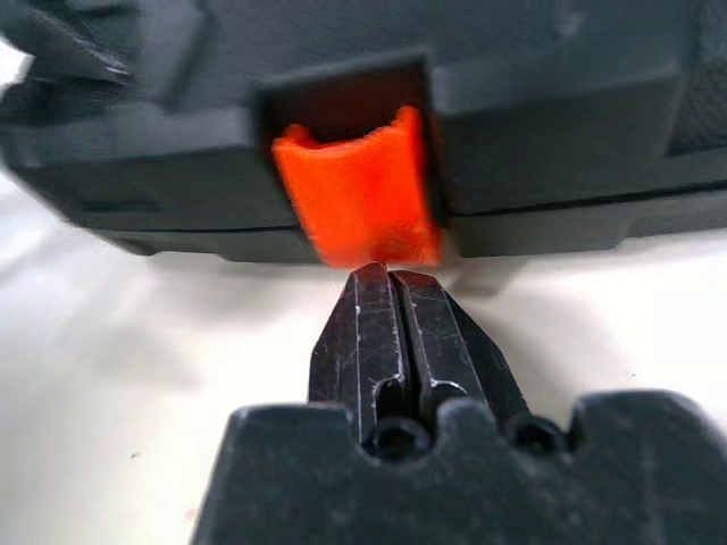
camera proximity pixel x=294, y=73 vs pixel x=95, y=166:
pixel x=294, y=73
pixel x=241, y=127 z-depth:
8.0 cm
camera depth of the orange latch at pixel x=358, y=198:
8.1 cm
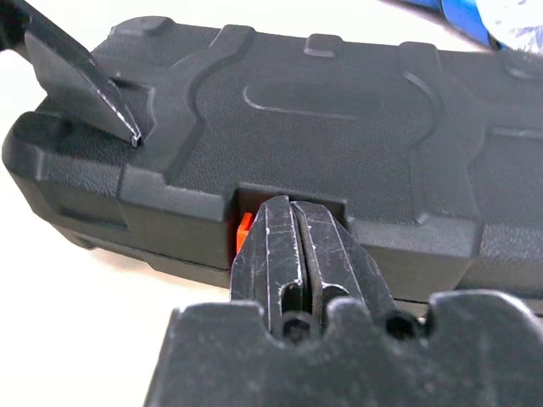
camera proximity the black tool case at pixel x=339, y=110 vs pixel x=365, y=208:
pixel x=365, y=208
pixel x=327, y=205 z-depth:
10.3 cm
camera depth of pixel x=156, y=217:
11.2 cm
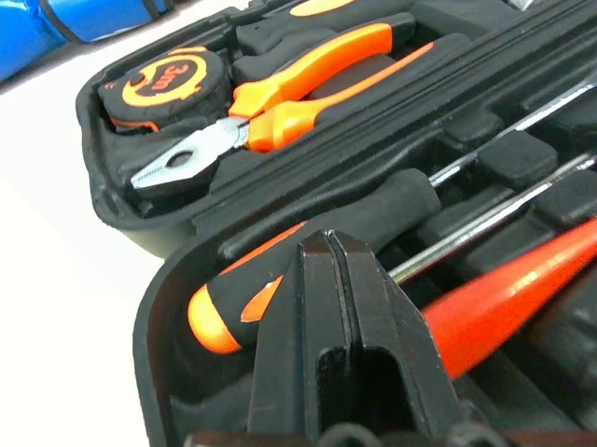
camera proximity the tape measure at pixel x=160, y=86 vs pixel x=452, y=101:
pixel x=452, y=101
pixel x=242, y=388 z-depth:
9.4 cm
camera depth of pixel x=252, y=292:
10.2 cm
